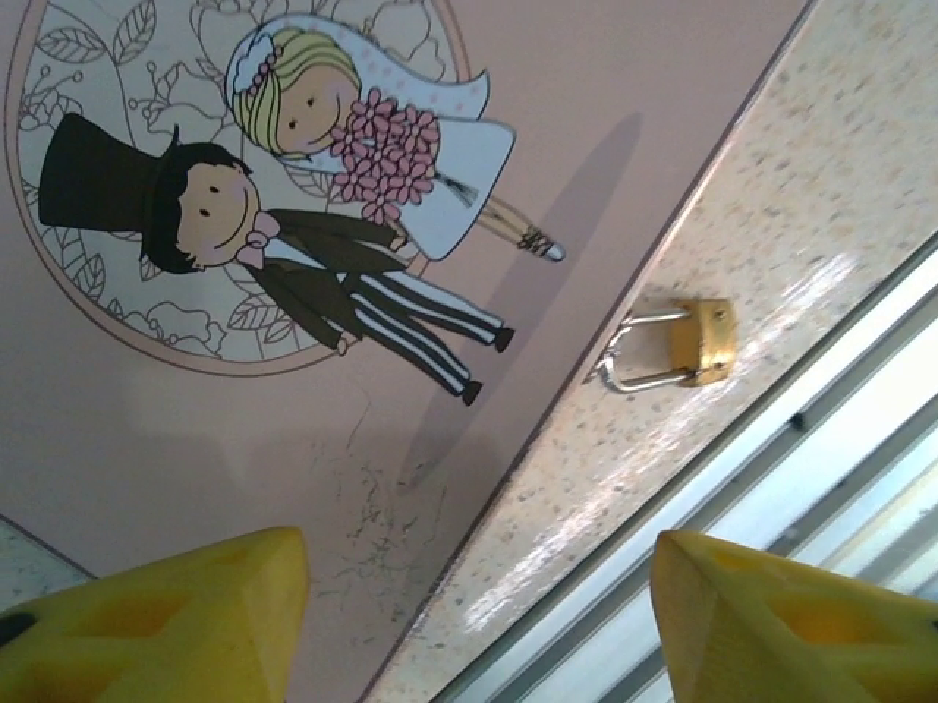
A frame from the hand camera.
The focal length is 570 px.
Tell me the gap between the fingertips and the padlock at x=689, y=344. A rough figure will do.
About 13 centimeters from the padlock at x=689, y=344.
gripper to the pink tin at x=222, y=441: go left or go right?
It's left for the pink tin at x=222, y=441.
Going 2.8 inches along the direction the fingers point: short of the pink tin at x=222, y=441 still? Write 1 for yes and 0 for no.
0
